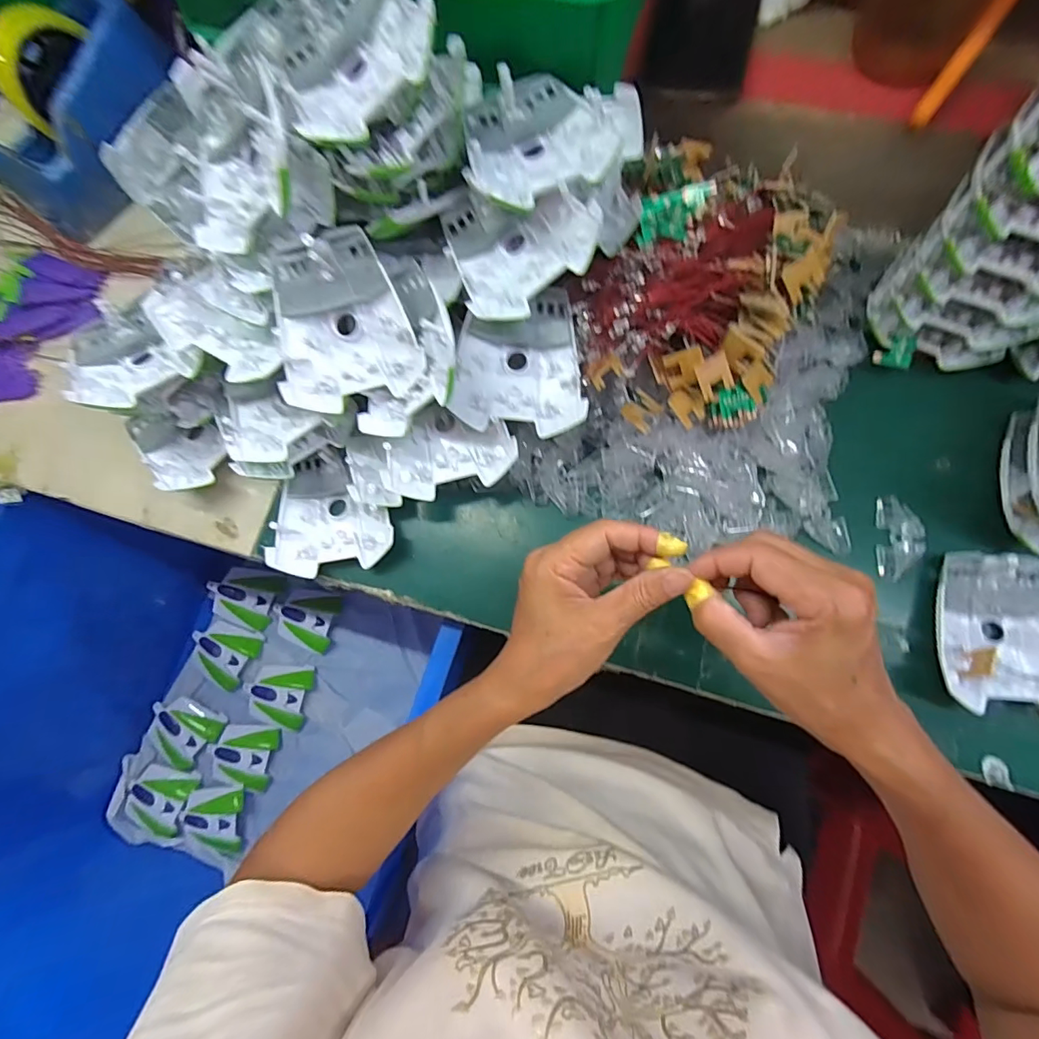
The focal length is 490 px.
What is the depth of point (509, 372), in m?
0.347
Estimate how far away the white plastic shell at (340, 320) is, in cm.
34.2
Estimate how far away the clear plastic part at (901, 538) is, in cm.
38.1
